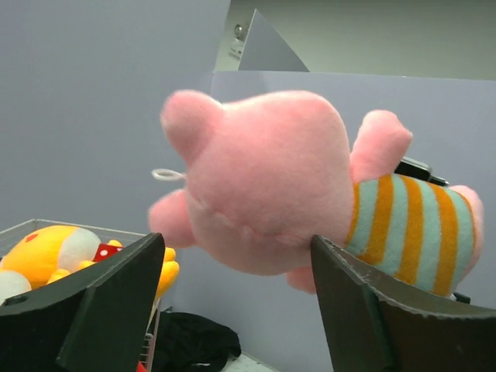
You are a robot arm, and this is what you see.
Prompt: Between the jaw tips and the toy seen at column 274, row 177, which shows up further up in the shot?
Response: The toy seen at column 274, row 177

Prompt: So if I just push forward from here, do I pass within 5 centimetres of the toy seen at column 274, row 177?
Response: Yes

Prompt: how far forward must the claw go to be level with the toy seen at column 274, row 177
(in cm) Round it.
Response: 1

